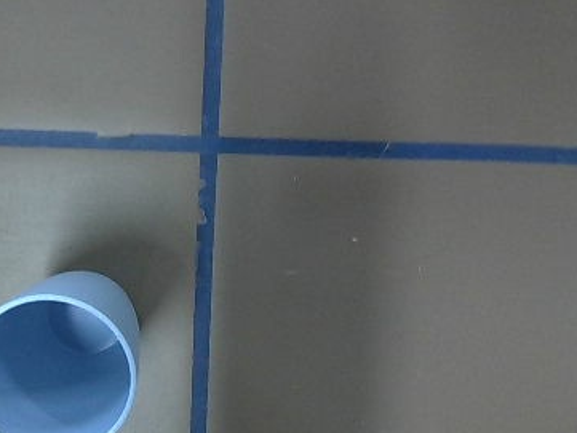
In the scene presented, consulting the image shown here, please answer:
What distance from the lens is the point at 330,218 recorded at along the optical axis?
0.435 metres

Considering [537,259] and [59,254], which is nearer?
[59,254]

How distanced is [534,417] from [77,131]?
323mm

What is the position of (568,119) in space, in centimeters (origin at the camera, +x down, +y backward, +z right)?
(-5.4, -44.2, 15.6)

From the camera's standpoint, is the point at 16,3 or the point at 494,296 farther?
the point at 494,296

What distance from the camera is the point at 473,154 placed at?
1.439 feet

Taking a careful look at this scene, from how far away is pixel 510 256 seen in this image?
17.71 inches

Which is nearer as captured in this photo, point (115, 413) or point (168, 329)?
point (115, 413)

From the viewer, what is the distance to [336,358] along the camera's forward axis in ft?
1.468

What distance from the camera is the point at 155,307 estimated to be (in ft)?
1.415

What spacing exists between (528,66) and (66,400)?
31.3cm

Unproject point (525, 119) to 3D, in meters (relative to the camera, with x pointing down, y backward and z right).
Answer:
(-0.054, -0.439, 0.132)

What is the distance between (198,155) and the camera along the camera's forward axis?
421 mm

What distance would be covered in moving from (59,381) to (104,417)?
2.10 inches

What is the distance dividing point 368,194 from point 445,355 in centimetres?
10.9

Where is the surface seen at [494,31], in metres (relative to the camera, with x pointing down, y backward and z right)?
(-0.102, -0.430, 0.112)

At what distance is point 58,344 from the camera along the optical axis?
0.425m

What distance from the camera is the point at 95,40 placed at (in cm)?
40.6

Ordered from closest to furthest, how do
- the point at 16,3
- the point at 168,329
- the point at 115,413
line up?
the point at 115,413 < the point at 16,3 < the point at 168,329

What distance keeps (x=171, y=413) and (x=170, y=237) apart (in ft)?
0.357

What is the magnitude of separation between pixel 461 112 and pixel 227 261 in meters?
0.156

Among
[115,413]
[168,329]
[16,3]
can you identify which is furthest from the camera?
[168,329]

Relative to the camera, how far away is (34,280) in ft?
1.382
